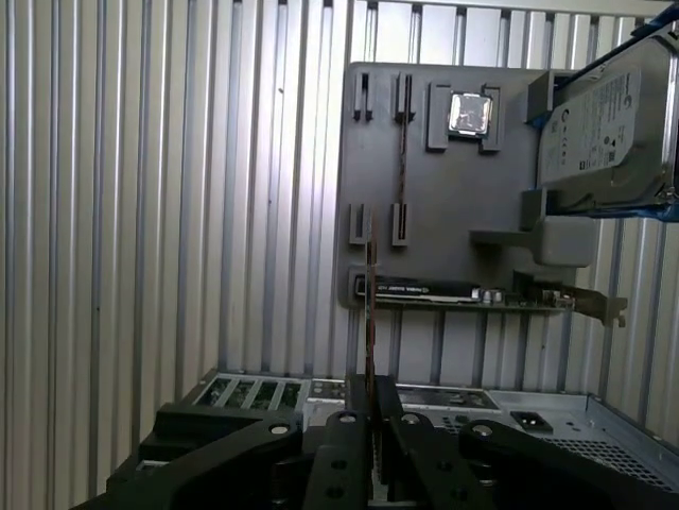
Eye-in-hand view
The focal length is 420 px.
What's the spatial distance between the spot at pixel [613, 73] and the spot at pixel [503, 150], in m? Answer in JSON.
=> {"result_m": 0.106}
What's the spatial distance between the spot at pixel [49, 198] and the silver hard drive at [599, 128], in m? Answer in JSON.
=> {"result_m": 0.450}
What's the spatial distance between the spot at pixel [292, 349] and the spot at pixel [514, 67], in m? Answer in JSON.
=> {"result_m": 0.318}
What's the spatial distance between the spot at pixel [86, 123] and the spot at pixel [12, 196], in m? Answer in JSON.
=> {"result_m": 0.095}
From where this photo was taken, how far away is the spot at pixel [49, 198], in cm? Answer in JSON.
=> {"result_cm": 37.5}
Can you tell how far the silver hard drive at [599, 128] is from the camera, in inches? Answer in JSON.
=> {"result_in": 11.0}
